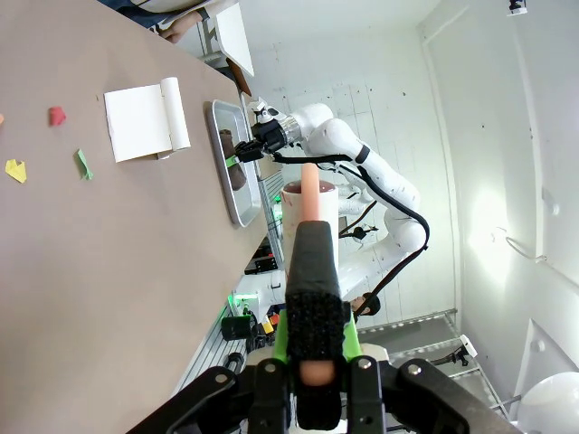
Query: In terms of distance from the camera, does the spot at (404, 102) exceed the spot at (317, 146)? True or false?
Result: true
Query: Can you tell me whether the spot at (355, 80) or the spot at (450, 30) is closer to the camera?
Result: The spot at (450, 30) sits closer.
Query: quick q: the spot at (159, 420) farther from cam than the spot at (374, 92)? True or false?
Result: false
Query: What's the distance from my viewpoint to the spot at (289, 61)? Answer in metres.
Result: 3.67 meters, roughly.
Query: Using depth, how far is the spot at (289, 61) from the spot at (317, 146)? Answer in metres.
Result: About 3.29 meters apart.
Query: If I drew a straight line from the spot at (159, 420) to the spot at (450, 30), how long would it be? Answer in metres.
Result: It's about 3.72 meters.
